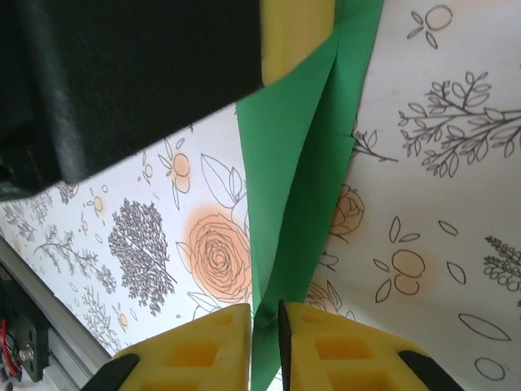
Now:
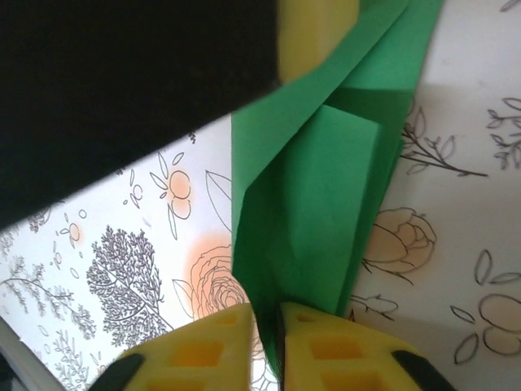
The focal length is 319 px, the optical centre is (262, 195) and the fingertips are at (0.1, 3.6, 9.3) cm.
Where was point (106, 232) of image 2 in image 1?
[123, 204]
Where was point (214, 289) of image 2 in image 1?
[207, 249]
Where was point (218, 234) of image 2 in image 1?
[210, 204]
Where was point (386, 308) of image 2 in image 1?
[330, 262]
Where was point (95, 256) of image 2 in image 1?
[115, 223]
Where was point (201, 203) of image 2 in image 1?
[197, 180]
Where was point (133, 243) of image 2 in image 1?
[145, 213]
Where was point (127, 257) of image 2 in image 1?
[140, 224]
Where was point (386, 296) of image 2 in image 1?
[330, 252]
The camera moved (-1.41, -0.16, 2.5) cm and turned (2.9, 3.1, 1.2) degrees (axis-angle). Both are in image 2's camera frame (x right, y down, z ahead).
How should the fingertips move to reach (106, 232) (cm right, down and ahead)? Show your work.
Match in image 1: (123, 204)
Lens distortion: small
Without the rotation = (123, 204) rotated by (-2.9, -3.1, -1.2) degrees = (102, 224)
Shift in y = 224 − 232 = -8 px, too small to triangulate
Depth by eye ≈ 14.4 cm
Right of the camera = (x − centre x) × depth ÷ focal length = (106 − 262) × 14.4 ÷ 319 = -7.0 cm
Down from the camera = (y − centre y) × depth ÷ focal length = (232 − 195) × 14.4 ÷ 319 = 1.7 cm
From the fingertips = (right, down, depth) − fingertips = (-7.0, 1.7, 14.4) − (0.1, 3.6, 9.3) = (-7.1, -1.9, 5.1) cm
Is that point where the fingertips would close? no
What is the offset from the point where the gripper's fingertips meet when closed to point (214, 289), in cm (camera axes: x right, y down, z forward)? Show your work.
Match in image 1: (207, 249)
Lens distortion: small
Without the rotation = (207, 249) rotated by (-2.9, -3.1, -1.2) degrees = (190, 268)
Shift in x = 190 − 214 = -24 px
Pixels from centre = 190 − 262 = -72 px
Depth = (focal length × move right − pixels from centre × move ahead) ÷ shift = (319 × (-1.41) − (-72) × 2.5) ÷ (-24) = (-449.79 − (-180)) ÷ (-24) = -269.79 ÷ (-24) = 11.2 cm
Right of the camera = (x − centre x) × depth ÷ focal length = (214 − 262) × 11.2 ÷ 319 = -1.7 cm
Down from the camera = (y − centre y) × depth ÷ focal length = (289 − 195) × 11.2 ÷ 319 = 3.3 cm
From the fingertips = (right, down, depth) − fingertips = (-1.7, 3.3, 11.2) − (0.1, 3.6, 9.3) = (-1.8, -0.3, 1.9) cm
Is that point where the fingertips would close? no
